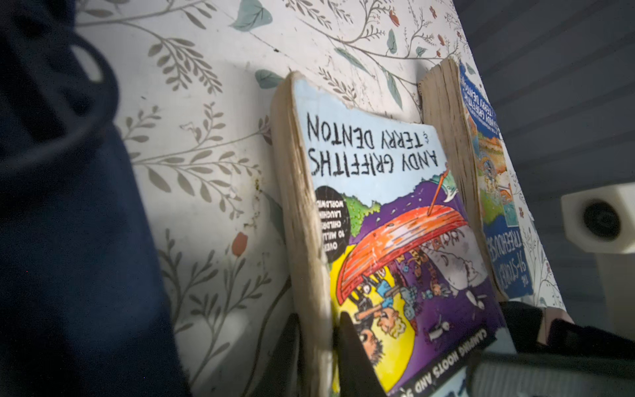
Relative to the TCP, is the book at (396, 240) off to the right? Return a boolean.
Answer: true
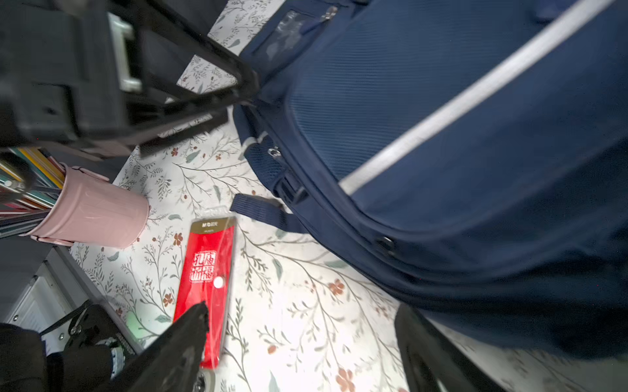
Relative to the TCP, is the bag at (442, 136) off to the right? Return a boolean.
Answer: true
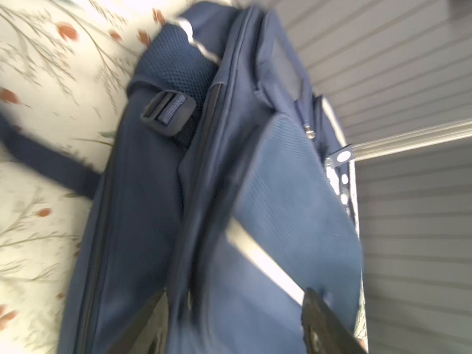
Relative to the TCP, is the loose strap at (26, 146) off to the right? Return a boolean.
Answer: false
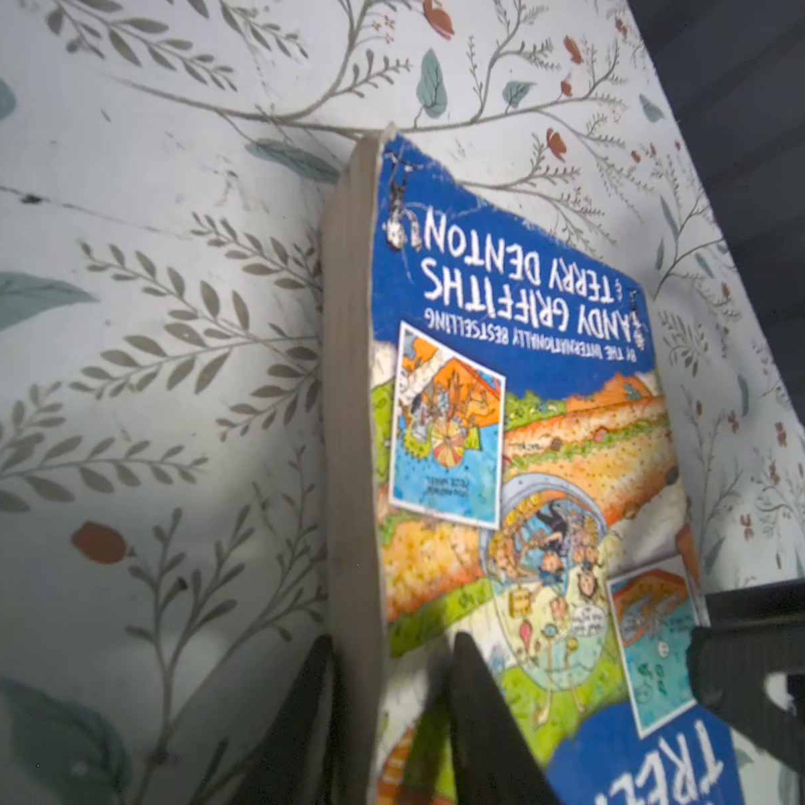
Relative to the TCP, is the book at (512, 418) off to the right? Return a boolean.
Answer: true
